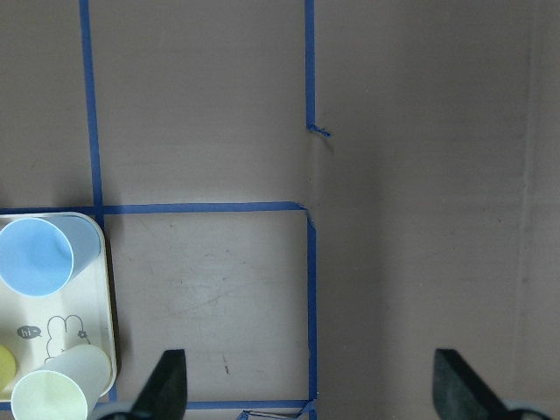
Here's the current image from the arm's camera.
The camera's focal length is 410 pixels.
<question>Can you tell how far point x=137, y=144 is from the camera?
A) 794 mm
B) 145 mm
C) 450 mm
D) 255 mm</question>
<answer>C)</answer>
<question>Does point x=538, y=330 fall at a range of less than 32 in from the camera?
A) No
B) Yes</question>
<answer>B)</answer>
